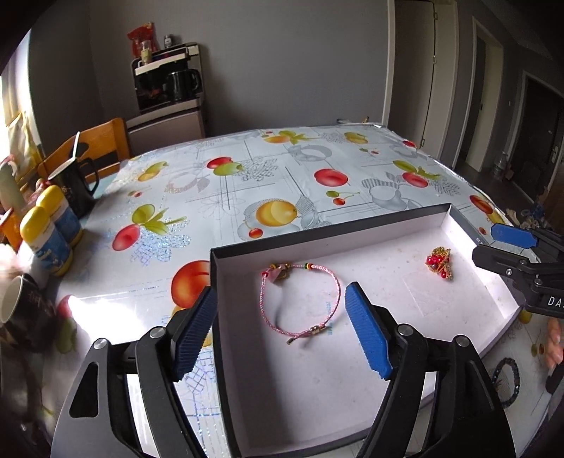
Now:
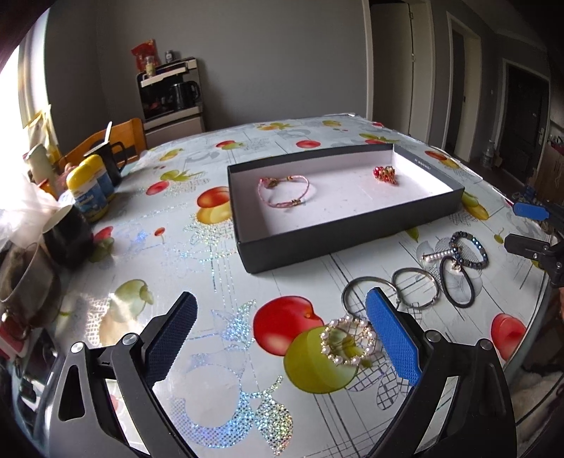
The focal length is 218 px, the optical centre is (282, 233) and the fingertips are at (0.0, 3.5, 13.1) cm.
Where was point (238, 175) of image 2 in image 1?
[229, 259]
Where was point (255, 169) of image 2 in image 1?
[255, 252]
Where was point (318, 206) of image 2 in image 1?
[351, 337]
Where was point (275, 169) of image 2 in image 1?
[287, 251]
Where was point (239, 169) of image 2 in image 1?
[230, 253]
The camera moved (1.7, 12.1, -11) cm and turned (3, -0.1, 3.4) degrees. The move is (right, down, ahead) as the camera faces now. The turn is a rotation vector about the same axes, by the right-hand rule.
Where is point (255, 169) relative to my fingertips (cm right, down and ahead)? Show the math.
Match in image 1: (255, 252)
Lens distortion: small
Without the rotation = (255, 252) rotated by (-3, 0.1, -3.4) degrees = (257, 265)
Shift in y = 265 - 169 = 96 px
Pixels from centre = 265 - 233 = 32 px
Depth = (focal length * move down - pixels from centre * move ahead) / shift = (218 * 12.1 - 32 * (-11)) / 96 = (2637.8 - (-352)) / 96 = 2989.8 / 96 = 31.1 cm
Right of the camera ≈ -4.0 cm
Down from the camera ≈ -9.5 cm
From the fingertips = (right, down, depth) - fingertips = (-4.0, -9.5, 31.1) - (0.0, 3.5, 13.1) = (-4.0, -13.0, 18.0) cm
If I closed now, would that point be between the fingertips? no
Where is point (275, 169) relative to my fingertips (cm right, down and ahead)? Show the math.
Match in image 1: (287, 251)
Lens distortion: small
Without the rotation = (287, 251) rotated by (-3, 0.1, -3.4) degrees = (289, 262)
Shift in y = 262 - 169 = 93 px
Pixels from centre = 262 - 233 = 29 px
Depth = (focal length * move down - pixels from centre * move ahead) / shift = (218 * 12.1 - 29 * (-11)) / 93 = (2637.8 - (-319)) / 93 = 2956.8 / 93 = 31.8 cm
Right of the camera ≈ -1.0 cm
Down from the camera ≈ -9.5 cm
From the fingertips = (right, down, depth) - fingertips = (-1.0, -9.5, 31.8) - (0.0, 3.5, 13.1) = (-1.0, -13.0, 18.7) cm
If I closed now, would that point be between the fingertips? no
